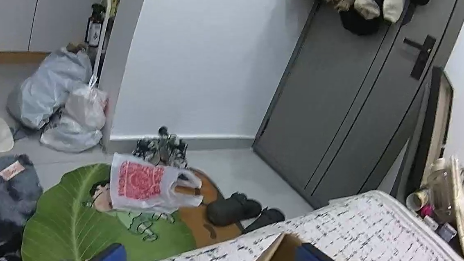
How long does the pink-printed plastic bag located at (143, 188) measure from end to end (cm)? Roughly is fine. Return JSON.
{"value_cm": 36}
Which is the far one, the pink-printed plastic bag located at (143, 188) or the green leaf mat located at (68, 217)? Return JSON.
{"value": "pink-printed plastic bag"}
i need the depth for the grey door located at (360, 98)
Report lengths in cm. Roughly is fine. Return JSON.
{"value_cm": 131}
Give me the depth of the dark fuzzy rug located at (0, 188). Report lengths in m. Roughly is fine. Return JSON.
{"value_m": 0.88}
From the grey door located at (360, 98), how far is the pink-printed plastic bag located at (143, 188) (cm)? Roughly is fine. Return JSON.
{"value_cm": 106}
